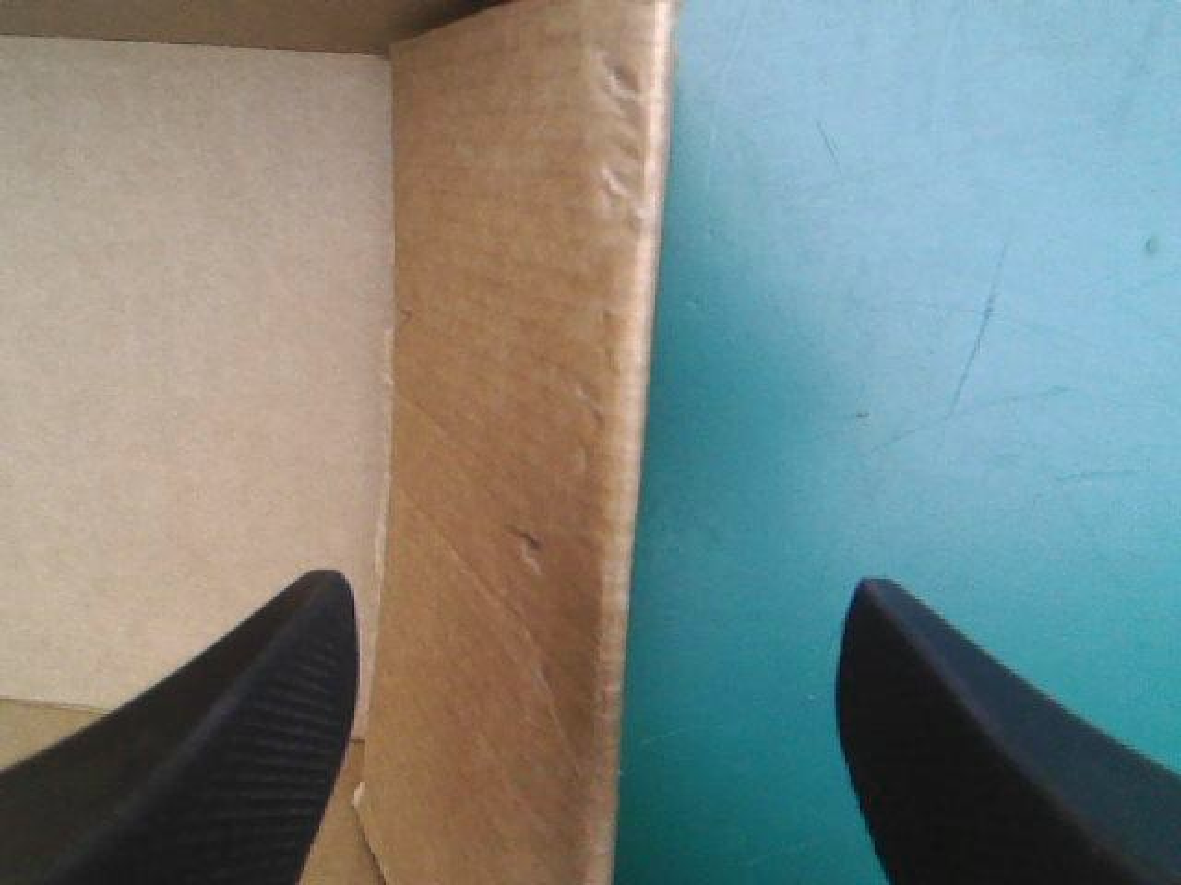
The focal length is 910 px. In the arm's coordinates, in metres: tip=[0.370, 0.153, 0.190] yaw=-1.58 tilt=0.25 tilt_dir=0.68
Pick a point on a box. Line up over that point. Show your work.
Box: pixel (231, 419)
Going straight down, the gripper lands at: (659, 460)
Offset right in the image ~ -0.108 m
Offset up in the image ~ 0.006 m
Image right, in the arm's axes = (cos(yaw), sin(yaw)) = (cos(-1.58), sin(-1.58)) = (-0.009, -1.000)
Image up, in the arm's axes = (-sin(yaw), cos(yaw)) = (1.000, -0.009)
Move = offset right * image right + offset up * image up = -0.108 * (-0.009, -1.000) + 0.006 * (1.000, -0.009) = (0.007, 0.108) m
Target = tip + move = (0.370, 0.153) + (0.007, 0.108) = (0.377, 0.261) m
Length of the move = sqrt(0.007**2 + 0.108**2) = 0.108 m
Lined up to begin with (within 0.02 m)? 0.108 >= 0.02, so no
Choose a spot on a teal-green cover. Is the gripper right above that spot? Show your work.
Teal-green cover: pixel (916, 373)
Going straight down, the gripper lands at: (659, 460)
Offset right in the image ~ 0.059 m
Offset up in the image ~ 0.024 m
Image right, in the arm's axes = (cos(yaw), sin(yaw)) = (cos(-1.58), sin(-1.58)) = (-0.009, -1.000)
Image up, in the arm's axes = (-sin(yaw), cos(yaw)) = (1.000, -0.009)
Move = offset right * image right + offset up * image up = 0.059 * (-0.009, -1.000) + 0.024 * (1.000, -0.009) = (0.023, -0.059) m
Target = tip + move = (0.370, 0.153) + (0.023, -0.059) = (0.393, 0.094) m
Length of the move = sqrt(0.023**2 + (-0.059)**2) = 0.063 m
Lined up (within 0.02 m)? 0.063 >= 0.02, so no
